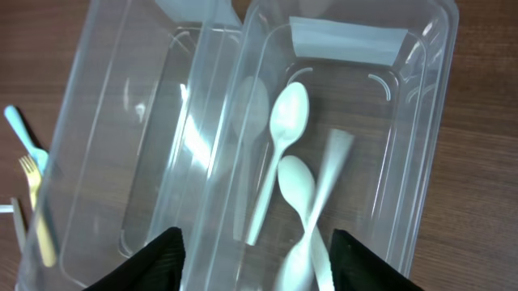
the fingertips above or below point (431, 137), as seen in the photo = below
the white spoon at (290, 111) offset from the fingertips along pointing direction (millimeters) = 177
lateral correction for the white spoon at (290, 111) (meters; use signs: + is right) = 0.032
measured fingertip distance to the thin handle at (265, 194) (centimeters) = 17.3
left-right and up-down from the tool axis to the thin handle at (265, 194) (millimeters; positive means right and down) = (8, 86)
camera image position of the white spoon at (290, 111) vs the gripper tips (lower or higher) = higher
